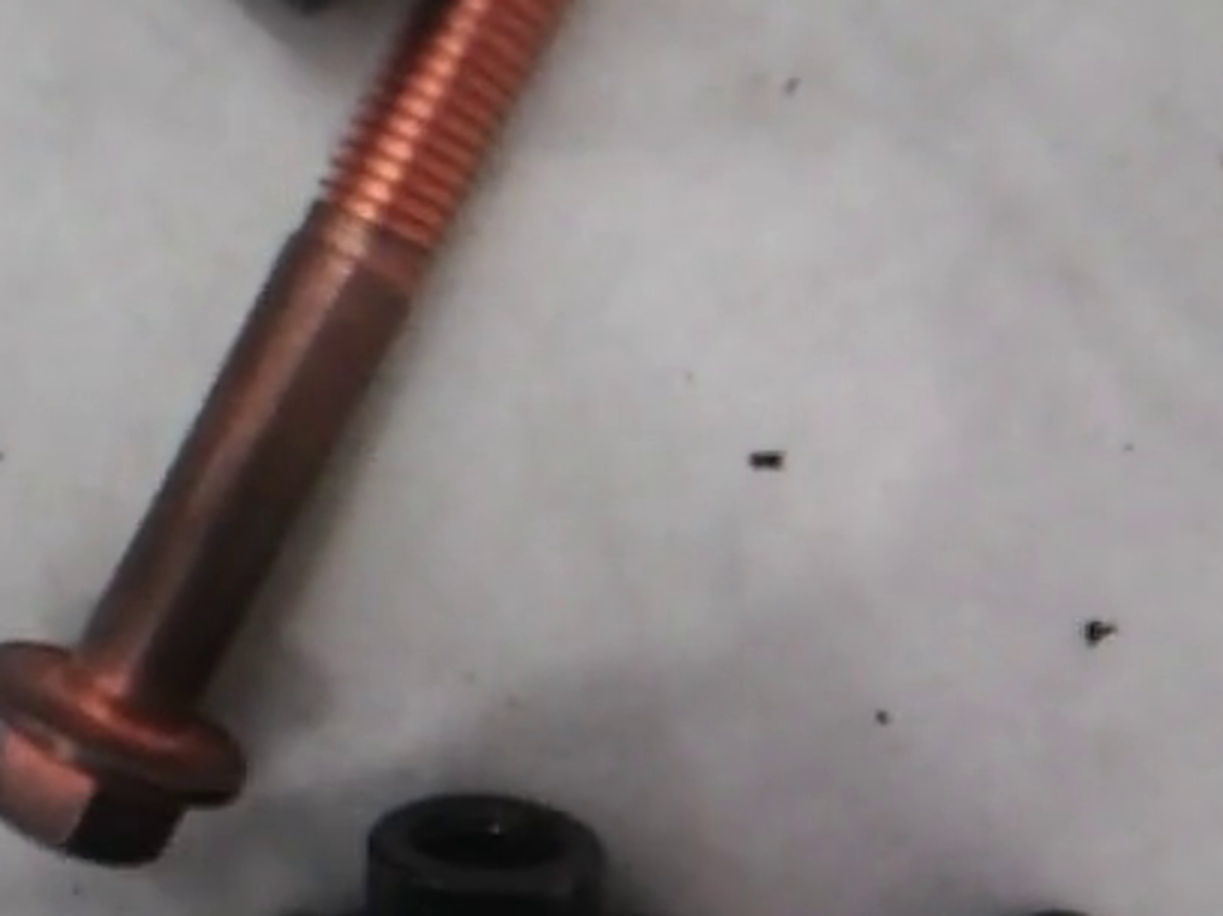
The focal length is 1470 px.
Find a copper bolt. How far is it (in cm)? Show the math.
Pixel: (100, 761)
Opposite edges: (57, 849), (390, 61)
Apparent size = sqrt((390 - 57)^2 + (849 - 61)^2) = 855 px
True size: about 5.8 cm
Distance = focal length * true size / apparent size = 1470 * 5.8 / 855 = 10.0 cm
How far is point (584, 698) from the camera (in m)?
0.118
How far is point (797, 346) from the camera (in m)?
0.111
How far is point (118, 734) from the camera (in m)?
0.102
